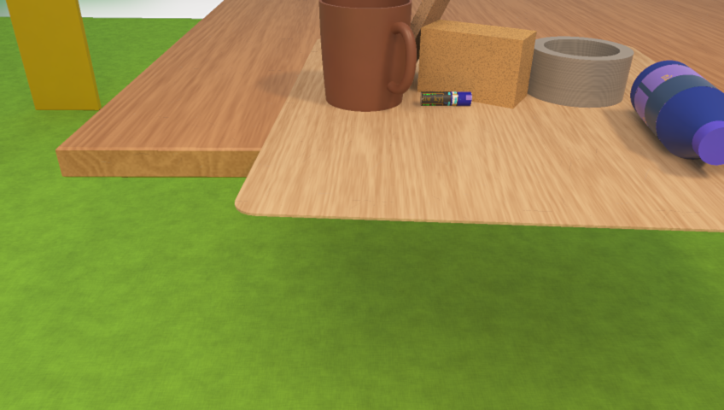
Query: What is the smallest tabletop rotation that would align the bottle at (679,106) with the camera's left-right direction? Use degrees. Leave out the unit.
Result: 82
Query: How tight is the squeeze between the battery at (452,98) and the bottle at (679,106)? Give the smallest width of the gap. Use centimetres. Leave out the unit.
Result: 14.6
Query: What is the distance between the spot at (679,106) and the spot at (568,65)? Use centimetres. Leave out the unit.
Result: 13.9
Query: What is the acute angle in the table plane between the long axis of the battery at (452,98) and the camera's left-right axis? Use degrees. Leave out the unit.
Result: 1
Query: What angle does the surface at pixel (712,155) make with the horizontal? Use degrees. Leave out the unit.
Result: 90
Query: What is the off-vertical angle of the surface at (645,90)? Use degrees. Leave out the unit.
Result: 17
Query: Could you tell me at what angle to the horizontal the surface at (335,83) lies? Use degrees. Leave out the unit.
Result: 86
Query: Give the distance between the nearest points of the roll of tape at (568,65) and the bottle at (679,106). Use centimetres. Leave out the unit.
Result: 3.2
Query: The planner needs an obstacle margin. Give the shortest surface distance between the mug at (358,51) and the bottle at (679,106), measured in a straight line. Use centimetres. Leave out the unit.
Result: 20.1
